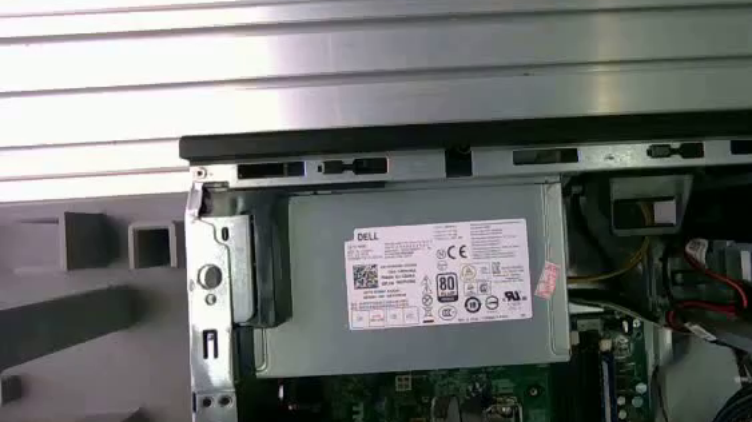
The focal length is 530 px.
- In the real world, how long is the grey power supply at pixel (425, 277), in centimeters? Format: JSON
- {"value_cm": 11.6}
- I need the width of the grey power supply at pixel (425, 277). Answer in centimeters. Format: JSON
- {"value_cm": 7.7}
- Can you tell how far the grey power supply at pixel (425, 277) is from the camera, in centimeters? Format: JSON
- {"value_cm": 22.4}
